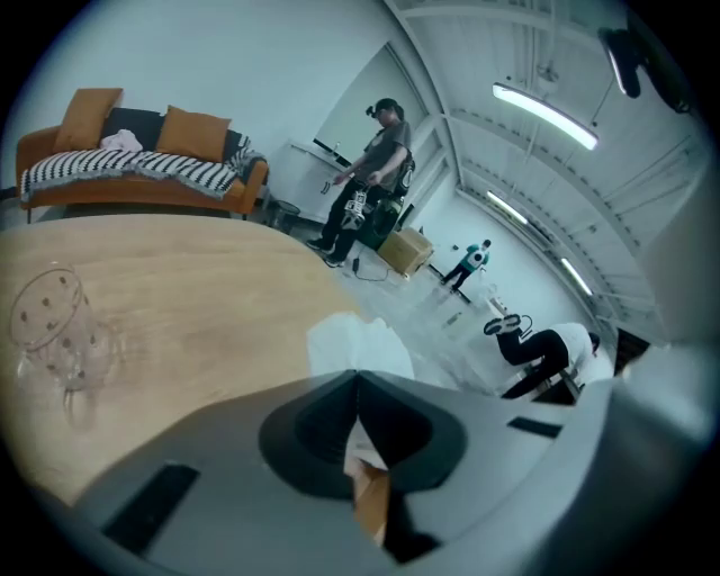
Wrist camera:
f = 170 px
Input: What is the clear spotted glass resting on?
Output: The clear spotted glass is on the wooden table.
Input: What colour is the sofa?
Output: Orange-brown
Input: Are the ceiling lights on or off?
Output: On
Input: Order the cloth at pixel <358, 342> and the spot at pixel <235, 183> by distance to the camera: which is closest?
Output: cloth at pixel <358, 342>
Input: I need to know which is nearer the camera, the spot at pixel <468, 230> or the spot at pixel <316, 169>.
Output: spot at pixel <316, 169>
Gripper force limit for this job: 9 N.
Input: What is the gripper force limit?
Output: 9 N
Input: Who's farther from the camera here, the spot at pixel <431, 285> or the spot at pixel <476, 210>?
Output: spot at pixel <476, 210>
